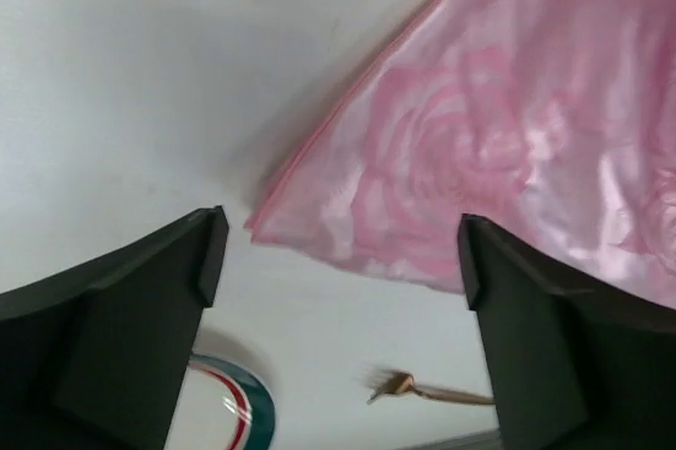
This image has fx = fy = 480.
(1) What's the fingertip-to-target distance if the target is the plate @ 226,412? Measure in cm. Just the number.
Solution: 27.5
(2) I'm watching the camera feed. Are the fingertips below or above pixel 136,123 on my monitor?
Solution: below
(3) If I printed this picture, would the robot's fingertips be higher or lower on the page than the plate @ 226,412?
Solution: higher
